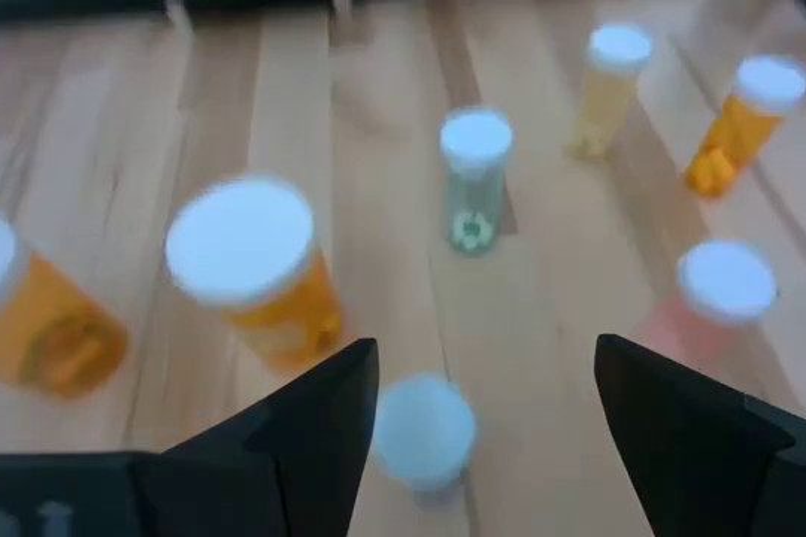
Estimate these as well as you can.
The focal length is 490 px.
How far do the arm's fingertips sit from the pale-capped bottle at (424, 430)? I need it in cm. Tell me briefly. -> About 3 cm.
